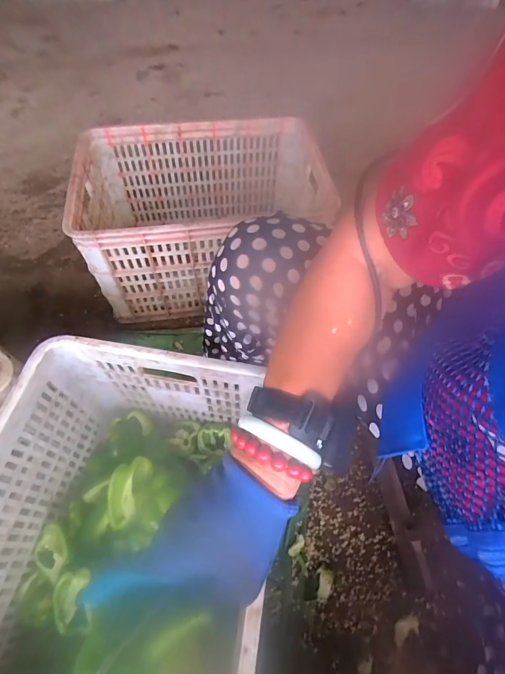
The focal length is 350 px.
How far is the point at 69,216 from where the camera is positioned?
25.19 inches

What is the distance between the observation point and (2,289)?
950 mm

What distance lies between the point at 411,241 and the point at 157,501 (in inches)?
18.90

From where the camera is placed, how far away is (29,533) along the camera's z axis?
0.52 m

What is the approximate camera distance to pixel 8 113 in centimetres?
140.2

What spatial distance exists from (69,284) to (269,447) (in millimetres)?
879

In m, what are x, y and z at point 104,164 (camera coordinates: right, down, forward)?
(-0.363, -0.424, 0.864)

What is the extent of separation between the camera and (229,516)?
24.1 centimetres

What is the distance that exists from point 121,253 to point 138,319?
223mm

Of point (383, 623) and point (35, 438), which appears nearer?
point (35, 438)

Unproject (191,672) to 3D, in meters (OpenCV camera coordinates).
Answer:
(-0.035, 0.192, 0.202)

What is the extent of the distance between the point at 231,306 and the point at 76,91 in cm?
160.0

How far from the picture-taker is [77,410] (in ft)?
2.00

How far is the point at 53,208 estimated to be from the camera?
1.10 metres

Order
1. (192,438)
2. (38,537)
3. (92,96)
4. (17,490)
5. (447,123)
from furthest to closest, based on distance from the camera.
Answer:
1. (92,96)
2. (192,438)
3. (38,537)
4. (17,490)
5. (447,123)

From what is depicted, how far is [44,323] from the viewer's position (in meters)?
0.93

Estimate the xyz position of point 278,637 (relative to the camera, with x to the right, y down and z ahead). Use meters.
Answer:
(0.041, 0.471, 0.551)

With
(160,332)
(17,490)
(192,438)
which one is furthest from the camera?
(160,332)

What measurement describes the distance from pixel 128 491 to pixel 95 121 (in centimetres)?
156.8

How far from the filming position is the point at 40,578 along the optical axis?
528 mm

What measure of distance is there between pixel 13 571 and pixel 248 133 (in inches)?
37.55

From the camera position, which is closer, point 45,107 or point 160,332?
point 160,332

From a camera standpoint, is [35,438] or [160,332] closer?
[35,438]
